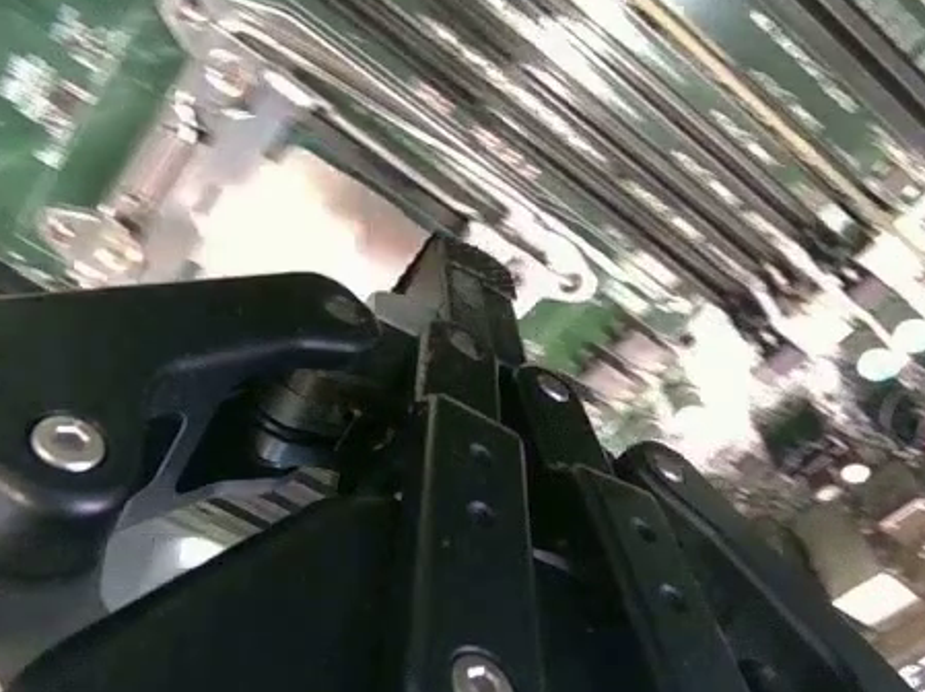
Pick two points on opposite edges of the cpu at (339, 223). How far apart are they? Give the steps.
Physical size ≈ 4.3 cm
Edge pixels: (215, 207), (427, 235)
Size in the image = √((427 - 215)² + (235 - 207)²) = 214 px
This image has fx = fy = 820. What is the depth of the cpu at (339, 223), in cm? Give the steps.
Depth = focal length · physical size / size in the image = 820 · 4.3 / 214 = 16.5 cm
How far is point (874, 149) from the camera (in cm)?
16.2
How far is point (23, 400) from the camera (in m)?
0.075
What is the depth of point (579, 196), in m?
0.168
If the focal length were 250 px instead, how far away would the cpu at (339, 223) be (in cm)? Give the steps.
Depth = focal length · physical size / size in the image = 250 · 4.3 / 214 = 5.0 cm
